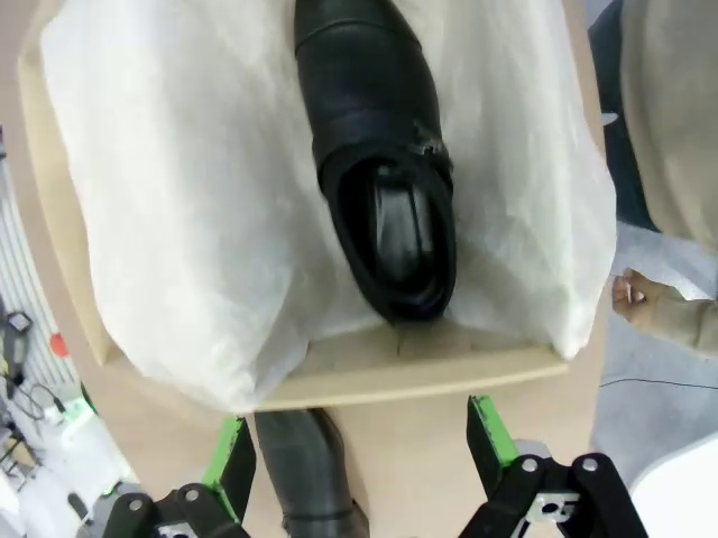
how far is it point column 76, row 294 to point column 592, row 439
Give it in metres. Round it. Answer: 1.77
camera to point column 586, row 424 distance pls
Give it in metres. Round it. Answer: 0.38
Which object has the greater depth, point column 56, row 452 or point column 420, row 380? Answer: point column 56, row 452
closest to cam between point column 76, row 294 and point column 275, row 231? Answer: point column 275, row 231
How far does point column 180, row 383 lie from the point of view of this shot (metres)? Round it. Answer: 0.28
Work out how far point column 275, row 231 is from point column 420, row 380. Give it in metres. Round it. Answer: 0.14
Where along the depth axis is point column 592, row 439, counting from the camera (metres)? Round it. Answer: 1.41
